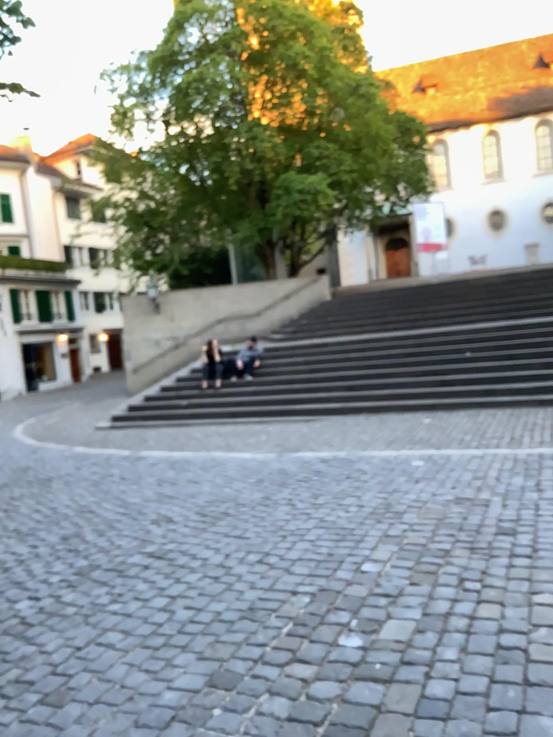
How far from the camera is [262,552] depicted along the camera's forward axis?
4.14 m

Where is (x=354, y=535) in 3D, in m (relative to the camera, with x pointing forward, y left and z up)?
(4.30, -0.55, -1.21)

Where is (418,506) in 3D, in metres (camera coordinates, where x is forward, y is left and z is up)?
(4.82, -1.10, -1.14)

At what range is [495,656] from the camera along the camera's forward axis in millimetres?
2570

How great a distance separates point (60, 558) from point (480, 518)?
302cm

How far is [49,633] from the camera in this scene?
128 inches

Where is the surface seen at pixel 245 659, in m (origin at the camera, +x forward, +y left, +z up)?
(2.76, 0.13, -1.33)

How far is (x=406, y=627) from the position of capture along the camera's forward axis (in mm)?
2891

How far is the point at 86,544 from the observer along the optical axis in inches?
187

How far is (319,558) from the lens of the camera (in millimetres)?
3914

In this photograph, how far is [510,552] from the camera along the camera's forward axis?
369cm

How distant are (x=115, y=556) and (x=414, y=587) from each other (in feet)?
7.12

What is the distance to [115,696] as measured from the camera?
2.58 metres

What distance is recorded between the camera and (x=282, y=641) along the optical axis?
9.47ft
